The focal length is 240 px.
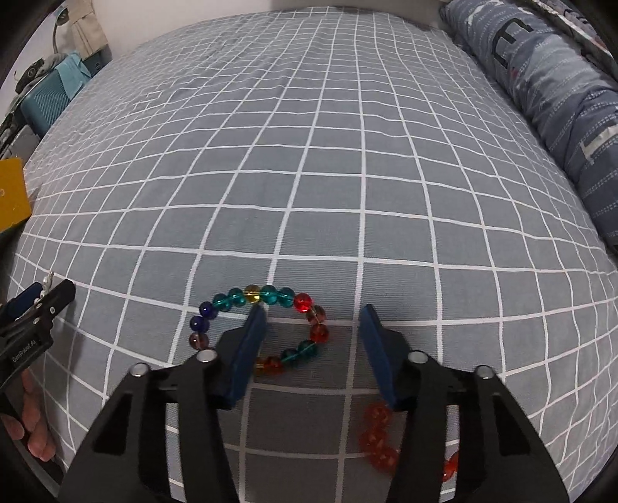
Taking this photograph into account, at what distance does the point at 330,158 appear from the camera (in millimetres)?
187

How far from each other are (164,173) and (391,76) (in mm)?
360

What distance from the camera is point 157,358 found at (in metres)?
0.105

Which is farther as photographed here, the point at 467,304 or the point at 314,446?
the point at 467,304

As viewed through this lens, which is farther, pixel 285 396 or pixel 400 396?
pixel 285 396

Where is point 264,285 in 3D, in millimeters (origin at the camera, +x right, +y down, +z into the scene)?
(-29, 19, 130)

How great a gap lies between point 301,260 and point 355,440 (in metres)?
0.105

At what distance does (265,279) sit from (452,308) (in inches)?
4.37

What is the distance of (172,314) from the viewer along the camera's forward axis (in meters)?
0.119

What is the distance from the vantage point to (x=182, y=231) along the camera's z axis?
0.485 feet

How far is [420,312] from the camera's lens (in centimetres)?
12.1

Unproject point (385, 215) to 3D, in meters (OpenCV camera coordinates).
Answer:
(0.047, -0.025, 0.155)

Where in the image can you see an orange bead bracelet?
(377, 437)

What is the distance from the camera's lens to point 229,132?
0.690 ft

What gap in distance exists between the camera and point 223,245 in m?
0.143

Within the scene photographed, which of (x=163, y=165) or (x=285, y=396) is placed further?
(x=163, y=165)

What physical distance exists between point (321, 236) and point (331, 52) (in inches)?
17.28

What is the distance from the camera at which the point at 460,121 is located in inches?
9.50
